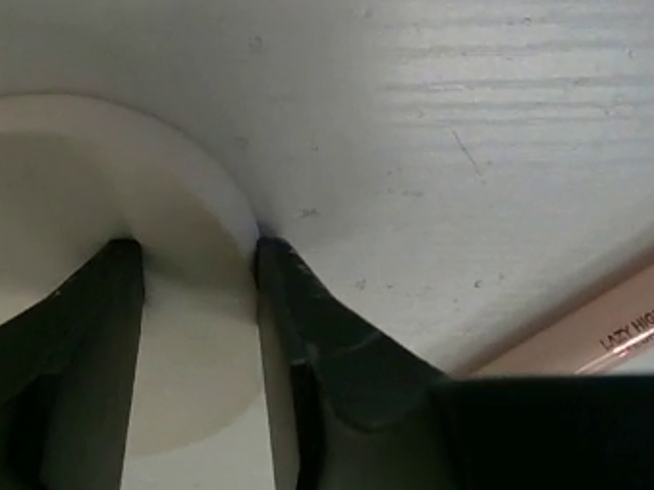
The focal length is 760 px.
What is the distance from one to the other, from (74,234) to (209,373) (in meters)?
0.044

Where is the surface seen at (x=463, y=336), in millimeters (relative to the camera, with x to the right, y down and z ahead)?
(28, 19, 164)

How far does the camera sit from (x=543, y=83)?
127 millimetres

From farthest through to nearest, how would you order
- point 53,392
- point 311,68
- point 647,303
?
point 647,303 > point 311,68 > point 53,392

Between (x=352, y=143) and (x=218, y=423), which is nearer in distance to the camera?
(x=352, y=143)

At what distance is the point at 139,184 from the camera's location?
13.2cm

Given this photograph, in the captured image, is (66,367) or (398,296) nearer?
(66,367)

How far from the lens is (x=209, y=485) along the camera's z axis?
19.7cm

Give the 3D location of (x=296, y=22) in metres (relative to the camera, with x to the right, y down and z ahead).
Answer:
(-0.005, -0.036, 0.119)

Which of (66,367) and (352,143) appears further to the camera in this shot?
(352,143)

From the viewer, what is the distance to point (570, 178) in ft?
0.458

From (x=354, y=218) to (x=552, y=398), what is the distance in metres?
0.109

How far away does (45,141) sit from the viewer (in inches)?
4.90

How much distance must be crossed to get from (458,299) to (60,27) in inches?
3.65

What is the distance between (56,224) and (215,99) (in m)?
0.038

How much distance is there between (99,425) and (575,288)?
3.86 inches

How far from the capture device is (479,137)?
0.134 metres

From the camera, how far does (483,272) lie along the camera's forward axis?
15.3 cm

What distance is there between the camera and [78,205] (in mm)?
133

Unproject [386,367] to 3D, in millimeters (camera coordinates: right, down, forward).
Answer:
(6, 13, 85)

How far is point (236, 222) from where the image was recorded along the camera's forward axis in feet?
0.457

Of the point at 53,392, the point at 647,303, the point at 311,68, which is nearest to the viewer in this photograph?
the point at 53,392

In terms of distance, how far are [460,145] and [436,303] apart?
3.8cm
